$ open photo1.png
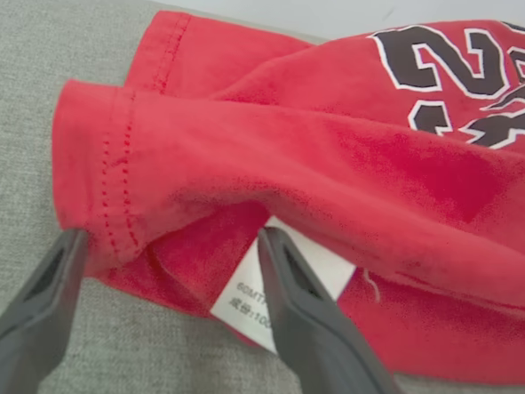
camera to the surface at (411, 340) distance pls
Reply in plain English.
Roughly 0.139 m from the viewpoint.

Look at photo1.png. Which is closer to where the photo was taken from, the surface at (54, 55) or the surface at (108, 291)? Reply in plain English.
The surface at (108, 291) is closer to the camera.

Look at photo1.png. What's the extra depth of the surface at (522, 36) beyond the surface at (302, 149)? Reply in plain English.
The surface at (522, 36) sits 0.120 m further back.

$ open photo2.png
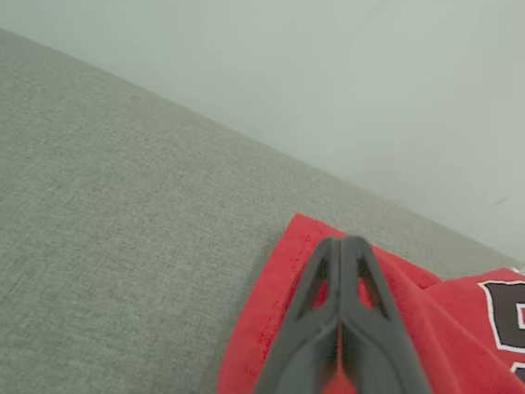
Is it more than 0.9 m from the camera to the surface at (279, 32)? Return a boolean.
False

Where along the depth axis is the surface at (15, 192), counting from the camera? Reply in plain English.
Roughly 0.208 m.

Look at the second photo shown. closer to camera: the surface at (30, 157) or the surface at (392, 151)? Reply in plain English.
The surface at (30, 157) is closer to the camera.

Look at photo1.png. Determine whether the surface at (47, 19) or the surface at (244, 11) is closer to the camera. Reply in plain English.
It looks like the surface at (47, 19) is nearer.

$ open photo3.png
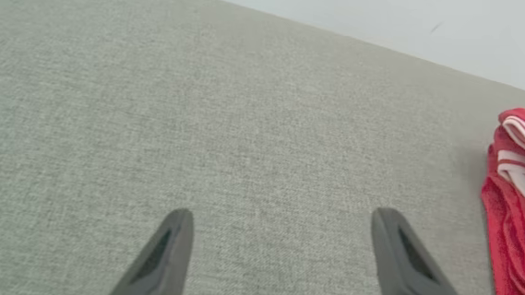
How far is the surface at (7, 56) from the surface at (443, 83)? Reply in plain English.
Around 0.312 m, point to point.

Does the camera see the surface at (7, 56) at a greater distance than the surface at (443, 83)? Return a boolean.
False

